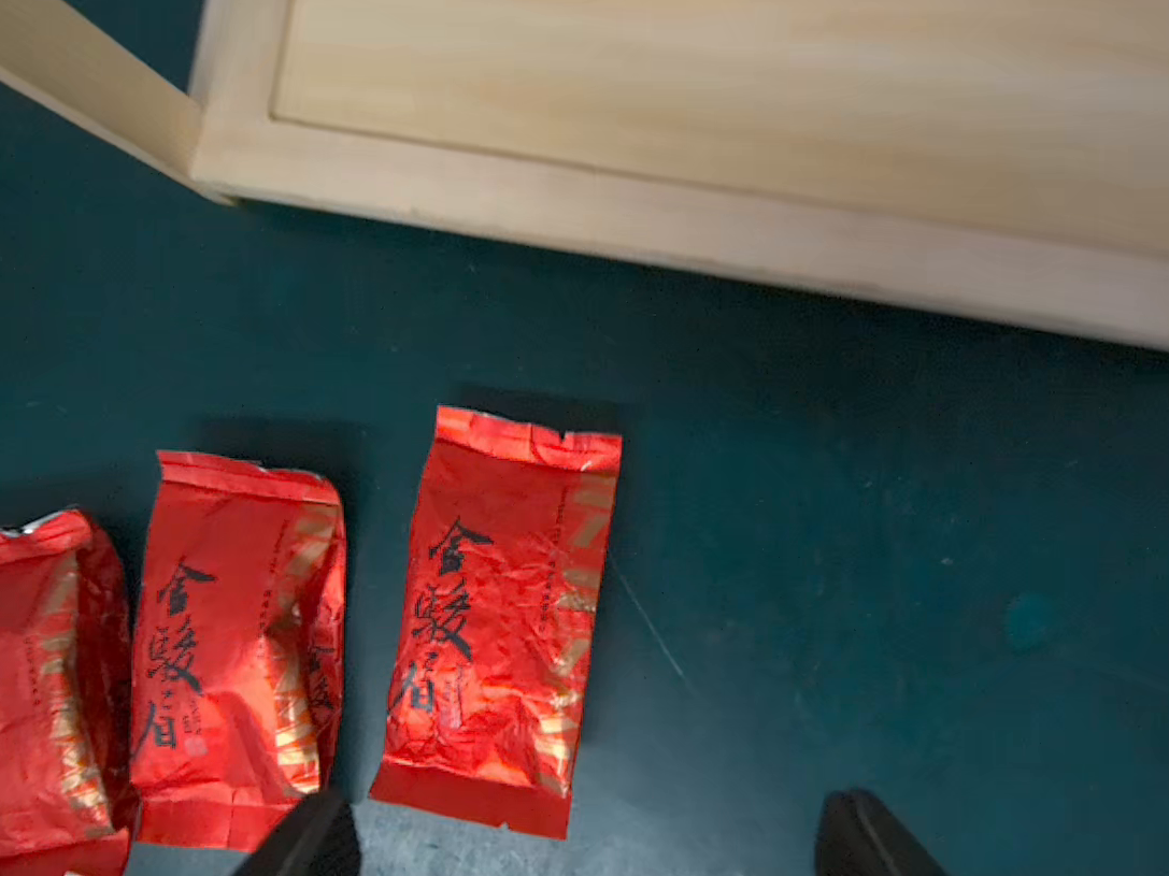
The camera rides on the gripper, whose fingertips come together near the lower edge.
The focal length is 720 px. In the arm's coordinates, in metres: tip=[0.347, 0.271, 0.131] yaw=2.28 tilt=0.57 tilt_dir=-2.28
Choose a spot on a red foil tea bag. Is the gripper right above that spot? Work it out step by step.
Red foil tea bag: at (243, 587)
Spot straight below the gripper: (616, 654)
Offset right in the image: about -0.101 m
Offset up in the image: about 0.019 m
Image right, in the arm's axes = (cos(yaw), sin(yaw)) = (cos(2.28), sin(2.28)) = (-0.651, 0.759)
Image up, in the arm's axes = (-sin(yaw), cos(yaw)) = (-0.759, -0.651)
Move = offset right * image right + offset up * image up = -0.101 * (-0.651, 0.759) + 0.019 * (-0.759, -0.651) = (0.051, -0.089) m
Goal = tip + move = (0.347, 0.271) + (0.051, -0.089) = (0.398, 0.182) m
Length of the move = sqrt(0.051^2 + (-0.089)^2) = 0.103 m
Lined up (within 0.02 m)? 0.103 >= 0.02, so no
